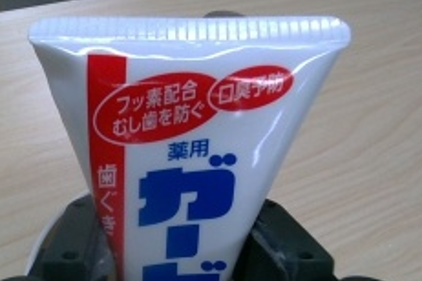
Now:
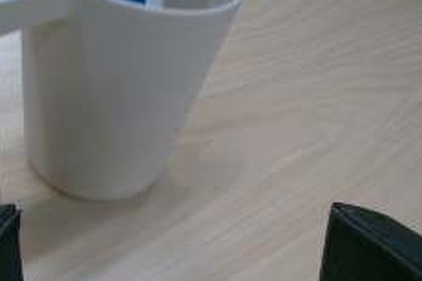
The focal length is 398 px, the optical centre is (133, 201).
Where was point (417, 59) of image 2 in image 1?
out of view
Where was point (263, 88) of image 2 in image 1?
[350, 257]
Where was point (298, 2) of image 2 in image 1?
[395, 113]
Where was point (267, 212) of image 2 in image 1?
out of view
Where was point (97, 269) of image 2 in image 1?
out of view
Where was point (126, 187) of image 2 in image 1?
out of view
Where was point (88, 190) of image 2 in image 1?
out of view
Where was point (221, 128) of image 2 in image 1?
out of view
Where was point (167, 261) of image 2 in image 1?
out of view
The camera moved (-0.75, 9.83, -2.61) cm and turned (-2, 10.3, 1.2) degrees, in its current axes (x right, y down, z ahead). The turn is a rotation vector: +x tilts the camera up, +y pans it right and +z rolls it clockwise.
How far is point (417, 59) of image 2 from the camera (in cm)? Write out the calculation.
Same point in image 1: out of view, so can't triangulate
Depth by eye ≈ 34.9 cm
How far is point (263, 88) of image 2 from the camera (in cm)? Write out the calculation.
Same point in image 1: (350, 257)
Lens distortion: small
With the camera's turn undone = (350, 257) rotated by (2, -10.3, -1.2) degrees = (265, 236)
Disparity in y = 236 - 88 = 148 px
Pixels from centre = 236 - 201 = 35 px
Depth = (focal length · move down - pixels from centre · move ahead) / disparity = (398 · 9.83 - 35 · (-2.61)) / 148 = (3912.34 - (-91.35)) / 148 = 4003.69 / 148 = 27.1 cm
